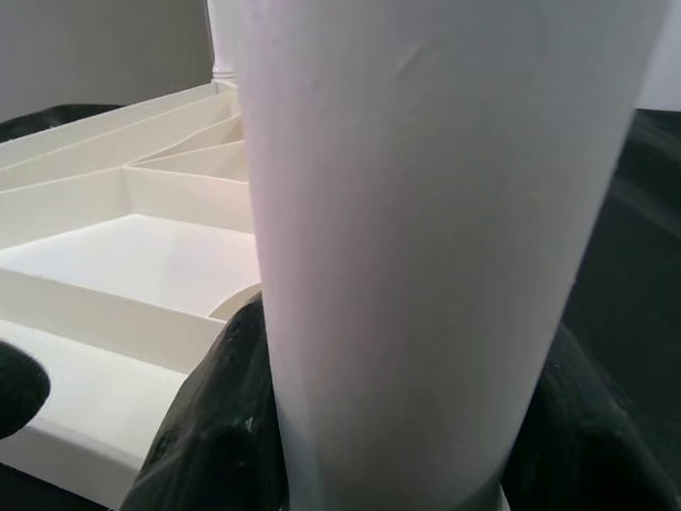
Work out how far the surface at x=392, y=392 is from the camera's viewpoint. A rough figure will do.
Seen from the camera, the surface at x=392, y=392 lies at a depth of 2 inches.
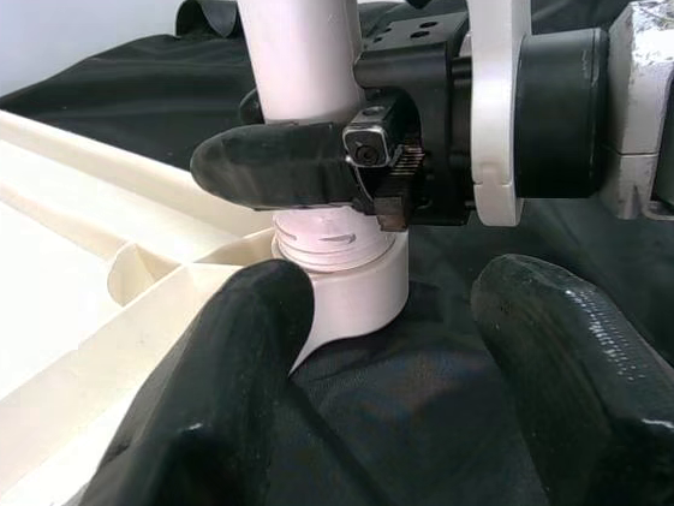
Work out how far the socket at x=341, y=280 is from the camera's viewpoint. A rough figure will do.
Seen from the camera, the socket at x=341, y=280 lies at a depth of 7 inches.
